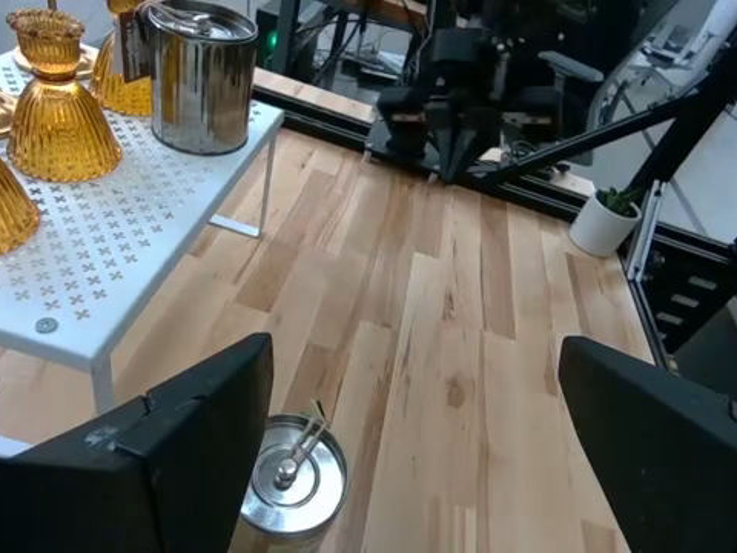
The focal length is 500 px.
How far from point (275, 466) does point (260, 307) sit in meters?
0.228

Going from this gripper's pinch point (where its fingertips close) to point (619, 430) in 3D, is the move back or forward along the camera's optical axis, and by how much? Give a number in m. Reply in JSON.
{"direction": "back", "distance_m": 0.024}

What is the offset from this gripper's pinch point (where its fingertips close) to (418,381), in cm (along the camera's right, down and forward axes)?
(3.7, 8.3, 37.7)

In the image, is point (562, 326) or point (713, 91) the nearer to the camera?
point (562, 326)

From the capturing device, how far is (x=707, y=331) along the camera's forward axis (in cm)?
98.9

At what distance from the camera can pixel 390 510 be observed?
1.265 feet

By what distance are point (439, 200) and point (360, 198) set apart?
0.131 metres

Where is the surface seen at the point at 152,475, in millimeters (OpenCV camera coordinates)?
(-26, 24, 61)

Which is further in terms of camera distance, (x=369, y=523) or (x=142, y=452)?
(x=369, y=523)

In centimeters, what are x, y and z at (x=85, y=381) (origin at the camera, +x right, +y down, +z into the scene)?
(-22.7, 8.4, 39.8)

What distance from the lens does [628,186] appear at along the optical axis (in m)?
0.844

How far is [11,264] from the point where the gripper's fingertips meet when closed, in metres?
0.264

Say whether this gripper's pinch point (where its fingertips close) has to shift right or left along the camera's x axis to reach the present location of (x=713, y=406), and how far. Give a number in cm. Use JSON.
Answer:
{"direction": "right", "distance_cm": 3.9}

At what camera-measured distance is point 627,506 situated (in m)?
0.083

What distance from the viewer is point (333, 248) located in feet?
1.976

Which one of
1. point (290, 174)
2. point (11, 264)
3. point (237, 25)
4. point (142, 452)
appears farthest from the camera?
point (290, 174)

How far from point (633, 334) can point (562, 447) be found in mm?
239

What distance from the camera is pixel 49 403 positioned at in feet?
1.241

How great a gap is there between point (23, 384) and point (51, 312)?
17.5 cm

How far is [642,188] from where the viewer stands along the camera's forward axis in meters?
0.825

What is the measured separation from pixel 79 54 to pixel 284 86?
62.7 centimetres

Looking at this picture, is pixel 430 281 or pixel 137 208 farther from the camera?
pixel 430 281

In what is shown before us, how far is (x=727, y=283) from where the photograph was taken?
0.932m

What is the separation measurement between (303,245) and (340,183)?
0.159 m

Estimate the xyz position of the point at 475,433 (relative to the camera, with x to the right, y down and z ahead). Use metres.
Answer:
(0.099, 0.146, 0.458)

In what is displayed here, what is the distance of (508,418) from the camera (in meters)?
0.482

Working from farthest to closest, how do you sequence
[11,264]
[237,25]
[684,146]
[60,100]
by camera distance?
[684,146] → [237,25] → [60,100] → [11,264]
